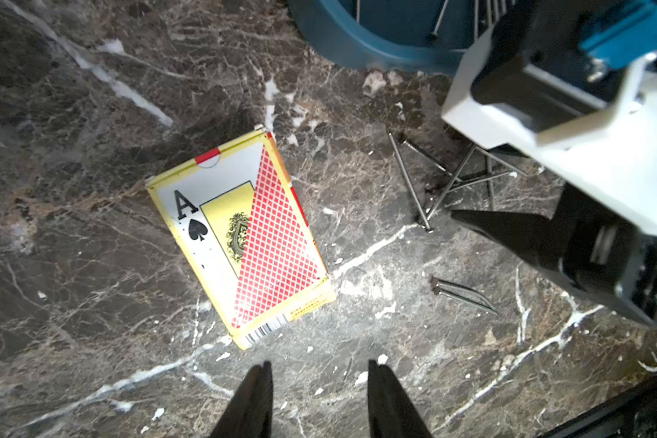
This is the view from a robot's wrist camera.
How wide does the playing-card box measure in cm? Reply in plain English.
To fit around the playing-card box, the fingers should spread 6.5 centimeters.

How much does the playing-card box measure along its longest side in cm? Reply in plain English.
In the real world, the longest dimension of the playing-card box is about 10.2 centimeters.

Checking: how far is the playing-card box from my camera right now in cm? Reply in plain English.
Looking through the camera, the playing-card box is about 15.6 centimeters away.

